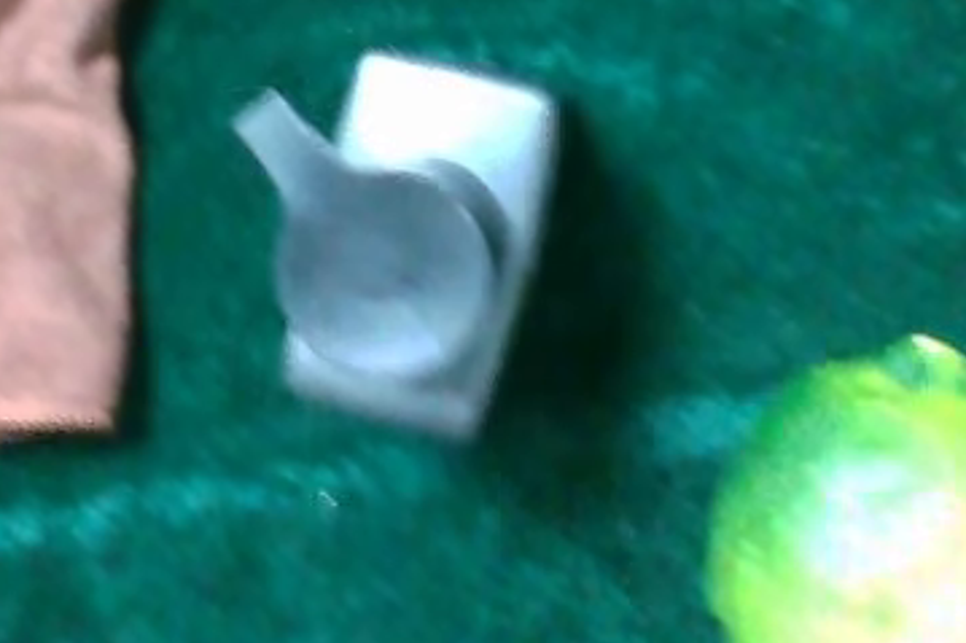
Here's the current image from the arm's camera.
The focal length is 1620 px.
**if the hand moves 11 centimeters straight ahead, does it still fall short of the yellow-green fruit at x=857, y=507**
Yes

**Could you tell me how far to the left or right the yellow-green fruit at x=857, y=507 is from the fingers?**
Right 9.8 centimeters

